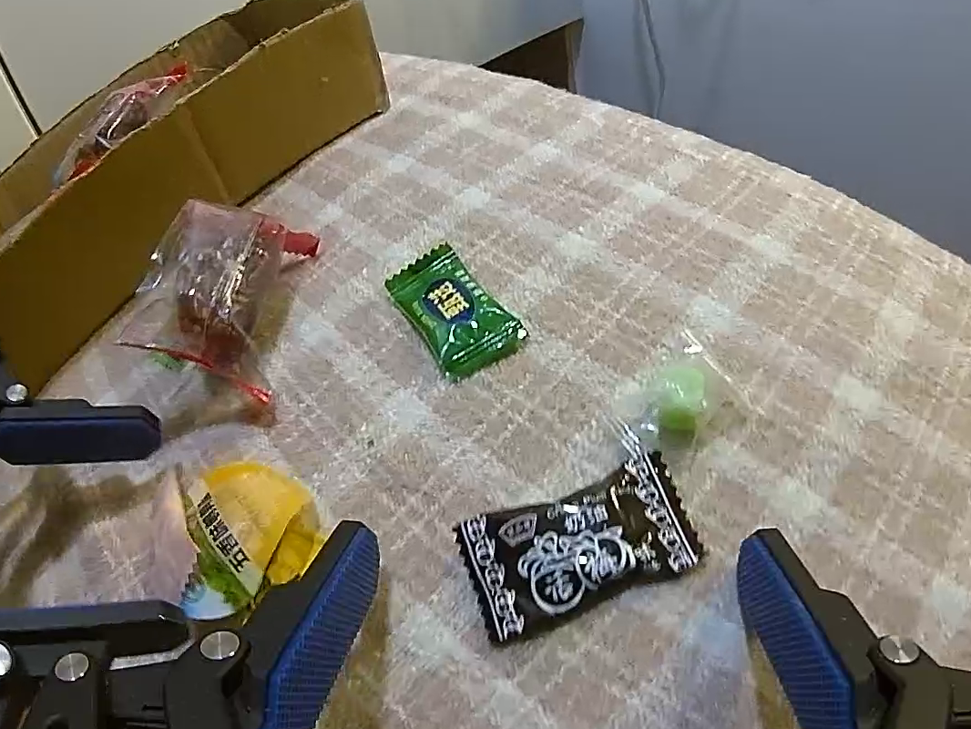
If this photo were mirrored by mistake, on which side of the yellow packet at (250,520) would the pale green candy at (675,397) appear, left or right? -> left
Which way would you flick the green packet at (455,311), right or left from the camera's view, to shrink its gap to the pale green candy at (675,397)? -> right
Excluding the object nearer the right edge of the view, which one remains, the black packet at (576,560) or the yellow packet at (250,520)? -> the yellow packet
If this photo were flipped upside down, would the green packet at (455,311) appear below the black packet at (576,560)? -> yes
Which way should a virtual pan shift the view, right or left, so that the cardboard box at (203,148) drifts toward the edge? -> right
